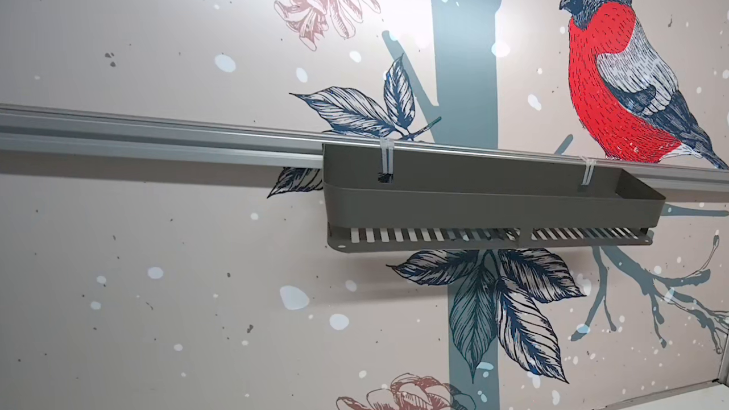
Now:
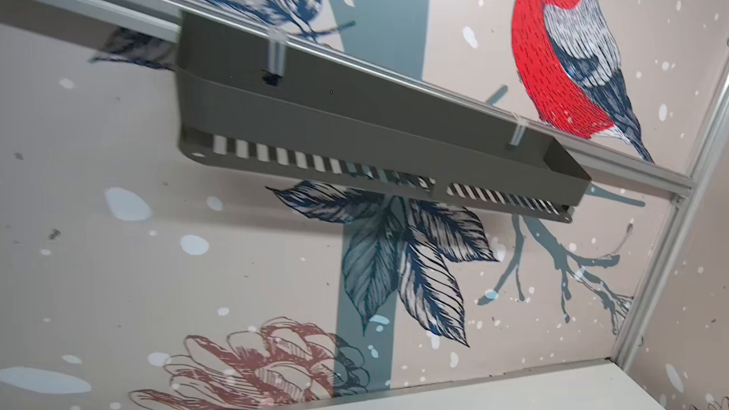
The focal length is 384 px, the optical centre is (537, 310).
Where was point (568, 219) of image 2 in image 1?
[648, 241]
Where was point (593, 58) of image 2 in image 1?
[650, 88]
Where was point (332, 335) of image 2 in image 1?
[447, 384]
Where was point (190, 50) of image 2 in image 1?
[330, 171]
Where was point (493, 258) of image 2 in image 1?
[580, 294]
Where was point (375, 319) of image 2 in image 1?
[481, 366]
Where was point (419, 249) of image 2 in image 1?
[512, 297]
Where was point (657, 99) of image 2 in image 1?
[723, 108]
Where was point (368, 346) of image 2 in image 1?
[478, 391]
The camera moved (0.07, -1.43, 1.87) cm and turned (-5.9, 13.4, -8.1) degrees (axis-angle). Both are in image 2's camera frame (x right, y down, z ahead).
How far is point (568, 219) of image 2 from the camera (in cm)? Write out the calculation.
Same point in image 1: (648, 241)
Lens distortion: small
Without the rotation = (648, 241) rotated by (5.9, -13.4, 8.1) degrees = (568, 213)
Parallax in y = 213 - 219 = -6 px, too small to triangulate
Depth ≈ 51.8 cm
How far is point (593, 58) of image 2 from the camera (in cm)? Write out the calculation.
Same point in image 1: (650, 88)
Lens distortion: small, but non-square pixels can throw off triangulation
Depth ≈ 59.9 cm
